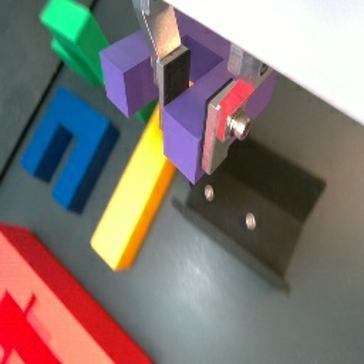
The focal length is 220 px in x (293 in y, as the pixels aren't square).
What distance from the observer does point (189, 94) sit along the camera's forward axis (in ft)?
0.499

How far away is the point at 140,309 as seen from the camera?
257 millimetres

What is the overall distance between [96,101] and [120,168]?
0.313 ft

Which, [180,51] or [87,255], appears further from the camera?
[87,255]

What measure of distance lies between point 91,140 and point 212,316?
0.702ft

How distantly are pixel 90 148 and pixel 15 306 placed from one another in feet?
0.560

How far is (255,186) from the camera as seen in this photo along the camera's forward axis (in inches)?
9.62

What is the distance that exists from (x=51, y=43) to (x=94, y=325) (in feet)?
0.953

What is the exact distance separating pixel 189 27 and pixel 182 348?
0.795 ft

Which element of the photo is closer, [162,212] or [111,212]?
[111,212]

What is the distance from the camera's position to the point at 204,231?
0.258m

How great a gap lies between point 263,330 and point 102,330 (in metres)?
0.165

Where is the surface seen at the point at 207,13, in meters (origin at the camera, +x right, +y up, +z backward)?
(0.011, 0.046, -0.080)

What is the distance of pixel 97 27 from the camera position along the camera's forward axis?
245 mm

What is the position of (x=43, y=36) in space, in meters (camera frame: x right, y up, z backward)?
(-0.209, 0.172, -0.343)

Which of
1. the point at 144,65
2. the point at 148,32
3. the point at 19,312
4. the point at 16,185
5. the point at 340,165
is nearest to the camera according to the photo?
the point at 148,32

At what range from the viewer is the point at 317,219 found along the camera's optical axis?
0.233m

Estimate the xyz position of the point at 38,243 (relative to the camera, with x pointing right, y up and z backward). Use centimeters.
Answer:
(-18.6, -6.1, -29.6)

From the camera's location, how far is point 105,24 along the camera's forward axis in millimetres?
361

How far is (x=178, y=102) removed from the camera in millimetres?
147

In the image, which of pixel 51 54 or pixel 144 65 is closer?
pixel 144 65

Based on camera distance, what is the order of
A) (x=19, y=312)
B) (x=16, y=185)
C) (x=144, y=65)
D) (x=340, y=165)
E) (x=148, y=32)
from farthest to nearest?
(x=16, y=185)
(x=19, y=312)
(x=340, y=165)
(x=144, y=65)
(x=148, y=32)

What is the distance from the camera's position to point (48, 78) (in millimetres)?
353
